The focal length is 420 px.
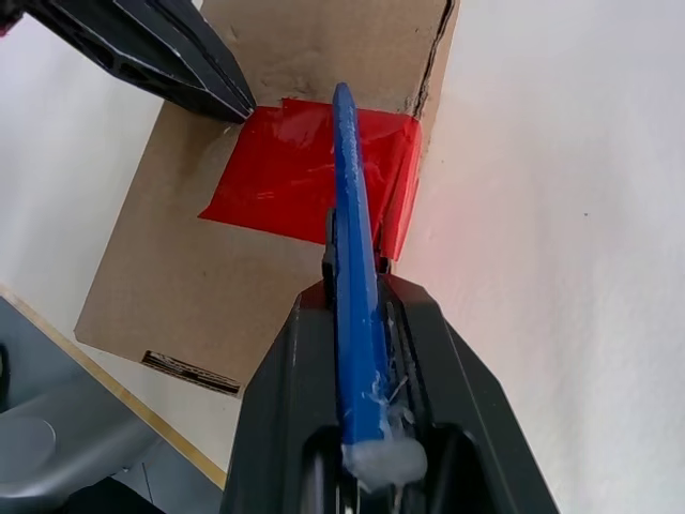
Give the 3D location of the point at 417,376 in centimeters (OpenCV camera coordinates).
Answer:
(1.2, 1.8, 6.3)

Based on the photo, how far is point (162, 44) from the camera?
117 millimetres

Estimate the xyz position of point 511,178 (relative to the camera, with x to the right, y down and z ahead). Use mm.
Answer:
(74, -33, 179)

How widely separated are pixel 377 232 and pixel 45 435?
0.38 meters

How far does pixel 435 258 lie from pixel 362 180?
0.10m

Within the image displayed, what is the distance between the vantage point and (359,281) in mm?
71

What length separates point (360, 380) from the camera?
6.1 centimetres

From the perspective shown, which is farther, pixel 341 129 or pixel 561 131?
pixel 561 131

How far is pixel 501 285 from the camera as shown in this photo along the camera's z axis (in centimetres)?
16.9

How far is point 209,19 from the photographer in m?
0.14

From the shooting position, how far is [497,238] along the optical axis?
17.3cm

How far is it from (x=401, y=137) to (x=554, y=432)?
0.412 feet

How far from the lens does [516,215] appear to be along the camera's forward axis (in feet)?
0.57

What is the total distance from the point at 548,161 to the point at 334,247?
13.7 cm

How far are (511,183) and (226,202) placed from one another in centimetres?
11.9

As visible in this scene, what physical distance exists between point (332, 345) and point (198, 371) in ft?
0.22

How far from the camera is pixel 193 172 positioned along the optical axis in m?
0.14

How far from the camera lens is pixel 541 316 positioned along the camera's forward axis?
0.16 meters

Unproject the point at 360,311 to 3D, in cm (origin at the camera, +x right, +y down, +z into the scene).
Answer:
(0.4, 0.9, 6.8)
